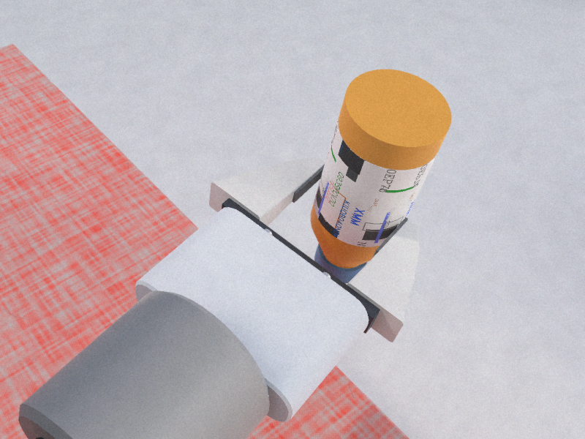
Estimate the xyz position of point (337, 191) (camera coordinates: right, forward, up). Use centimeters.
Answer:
(2.1, 33.3, 1.3)

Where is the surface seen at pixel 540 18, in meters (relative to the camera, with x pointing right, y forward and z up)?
(0.802, 2.257, 0.648)

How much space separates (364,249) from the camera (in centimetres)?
35.6

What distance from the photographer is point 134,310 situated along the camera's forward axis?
0.28 m

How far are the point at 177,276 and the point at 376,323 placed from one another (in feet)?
0.31

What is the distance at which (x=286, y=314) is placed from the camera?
11.60 inches

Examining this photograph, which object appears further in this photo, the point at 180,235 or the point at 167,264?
the point at 180,235

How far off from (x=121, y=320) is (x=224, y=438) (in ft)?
0.20

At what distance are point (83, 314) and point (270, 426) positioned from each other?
14.9 centimetres

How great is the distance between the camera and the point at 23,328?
0.46 m

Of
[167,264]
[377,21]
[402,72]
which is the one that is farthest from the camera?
[377,21]

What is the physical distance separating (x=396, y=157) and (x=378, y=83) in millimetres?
39

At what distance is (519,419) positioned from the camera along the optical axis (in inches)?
50.40

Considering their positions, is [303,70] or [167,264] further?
[303,70]

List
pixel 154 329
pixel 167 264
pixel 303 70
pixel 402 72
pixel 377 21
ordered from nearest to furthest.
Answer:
1. pixel 154 329
2. pixel 167 264
3. pixel 402 72
4. pixel 303 70
5. pixel 377 21

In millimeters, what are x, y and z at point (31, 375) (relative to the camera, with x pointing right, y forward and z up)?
(-162, 432, -97)

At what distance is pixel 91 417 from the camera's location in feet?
0.77

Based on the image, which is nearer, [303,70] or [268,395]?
[268,395]

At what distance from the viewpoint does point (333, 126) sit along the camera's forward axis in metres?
1.87

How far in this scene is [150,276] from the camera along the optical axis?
29.7 centimetres

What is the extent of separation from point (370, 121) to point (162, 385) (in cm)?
14.0

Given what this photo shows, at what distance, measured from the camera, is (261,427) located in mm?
409
